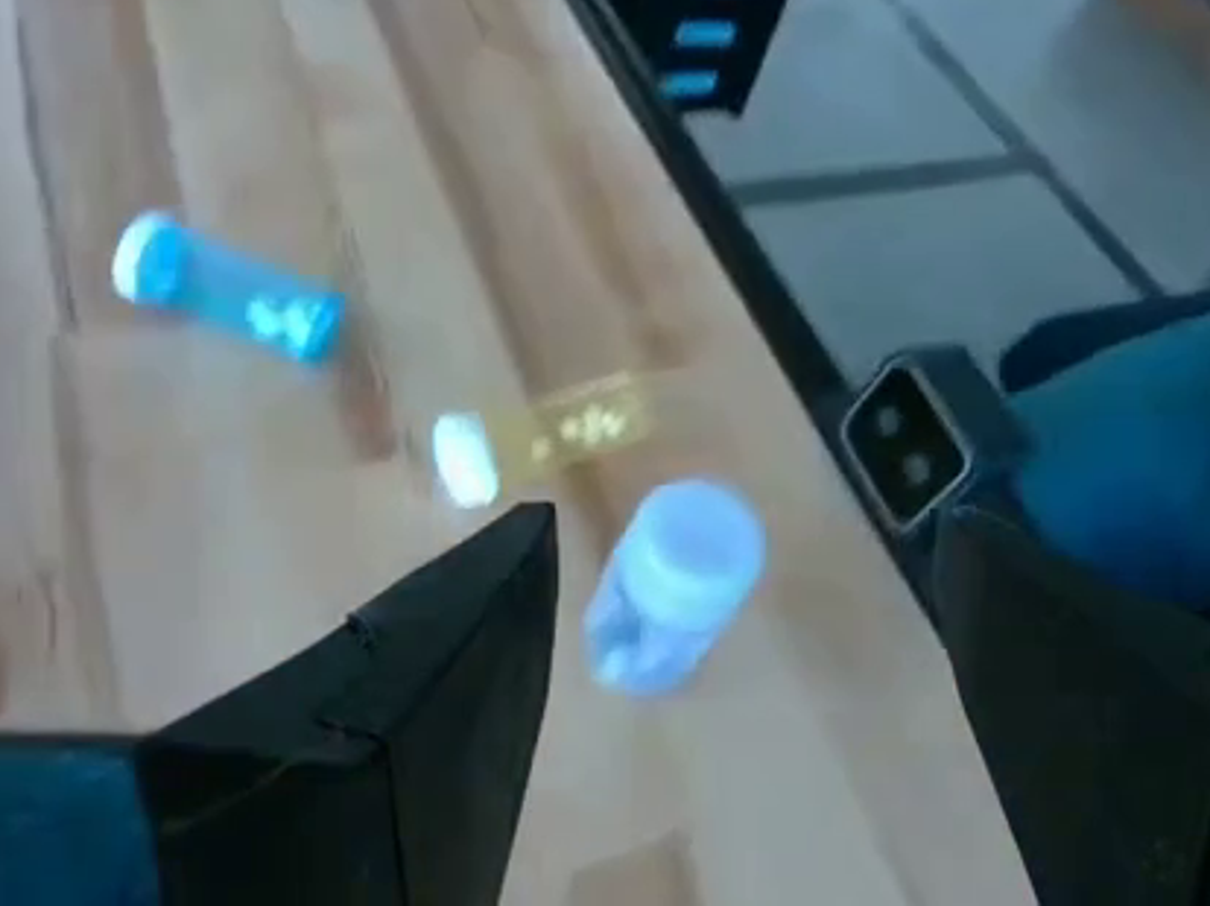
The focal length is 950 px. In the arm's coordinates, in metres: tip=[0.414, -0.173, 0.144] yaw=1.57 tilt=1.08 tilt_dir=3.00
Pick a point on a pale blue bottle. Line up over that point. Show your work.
Pale blue bottle: pixel (188, 276)
Where the gripper would land: (565, 880)
Offset right in the image ≈ -0.128 m
Offset up in the image ≈ 0.150 m
Image right, in the arm's axes = (cos(yaw), sin(yaw)) = (cos(1.57), sin(1.57)) = (0.001, 1.000)
Image up, in the arm's axes = (-sin(yaw), cos(yaw)) = (-1.000, 0.001)
Move = offset right × image right + offset up × image up = -0.128 × (0.001, 1.000) + 0.150 × (-1.000, 0.001) = (-0.150, -0.128) m
Target = tip + move = (0.414, -0.173) + (-0.150, -0.128) = (0.264, -0.301) m
Length of the move = √((-0.150)² + (-0.128)²) = 0.197 m
Lined up to begin with (within 0.02 m)? 0.197 ≥ 0.02, so no
